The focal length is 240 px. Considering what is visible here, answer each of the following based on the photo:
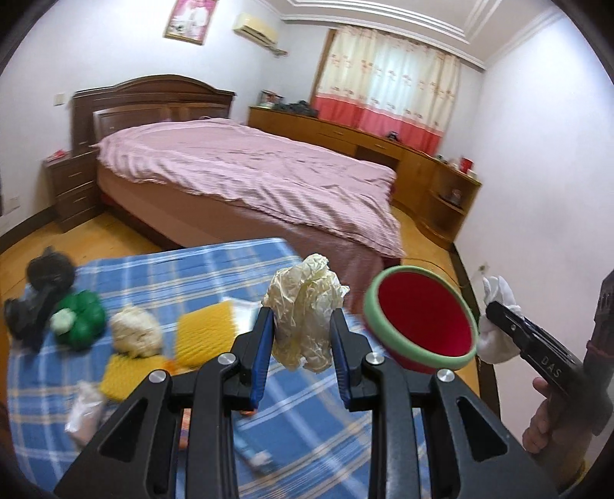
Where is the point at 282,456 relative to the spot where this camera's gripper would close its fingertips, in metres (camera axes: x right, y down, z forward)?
(-0.021, 0.166, 0.039)

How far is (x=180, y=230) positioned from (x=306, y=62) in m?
3.37

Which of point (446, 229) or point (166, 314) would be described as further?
point (446, 229)

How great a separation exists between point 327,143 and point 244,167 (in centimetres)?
217.8

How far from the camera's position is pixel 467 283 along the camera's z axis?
1528 millimetres

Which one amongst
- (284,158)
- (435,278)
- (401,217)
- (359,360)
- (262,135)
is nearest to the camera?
(359,360)

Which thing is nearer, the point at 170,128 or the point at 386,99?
the point at 170,128

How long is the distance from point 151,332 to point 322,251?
0.65m

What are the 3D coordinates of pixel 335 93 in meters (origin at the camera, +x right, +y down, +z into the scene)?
(0.437, -2.224, 2.703)

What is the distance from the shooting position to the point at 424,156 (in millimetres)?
2391

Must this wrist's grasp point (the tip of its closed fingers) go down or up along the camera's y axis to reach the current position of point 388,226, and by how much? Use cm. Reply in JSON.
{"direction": "up", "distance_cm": 13.7}

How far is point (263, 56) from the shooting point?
257.9 centimetres

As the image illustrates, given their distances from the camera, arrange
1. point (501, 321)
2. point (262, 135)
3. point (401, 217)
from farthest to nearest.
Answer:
1. point (401, 217)
2. point (262, 135)
3. point (501, 321)

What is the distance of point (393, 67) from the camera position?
233.2cm

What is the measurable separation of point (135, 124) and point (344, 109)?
2.57 metres

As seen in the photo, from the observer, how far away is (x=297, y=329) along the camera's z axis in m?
0.11

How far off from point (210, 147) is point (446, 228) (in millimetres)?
2391

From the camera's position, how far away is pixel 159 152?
1.12 m

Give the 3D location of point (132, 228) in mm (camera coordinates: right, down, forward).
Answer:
(-1122, -169, 1238)

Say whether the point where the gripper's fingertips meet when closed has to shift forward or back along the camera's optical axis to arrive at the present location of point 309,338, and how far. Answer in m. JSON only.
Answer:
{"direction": "back", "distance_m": 0.025}

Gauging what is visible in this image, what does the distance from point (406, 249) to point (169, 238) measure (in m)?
1.81

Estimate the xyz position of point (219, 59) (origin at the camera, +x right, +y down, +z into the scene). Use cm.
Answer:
(-101.1, -232.0, 196.3)

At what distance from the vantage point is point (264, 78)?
9.538 feet

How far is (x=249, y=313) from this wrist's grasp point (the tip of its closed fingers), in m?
0.19

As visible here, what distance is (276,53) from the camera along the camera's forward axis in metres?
2.72

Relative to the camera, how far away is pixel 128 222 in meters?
1.22

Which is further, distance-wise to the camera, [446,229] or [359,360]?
[446,229]
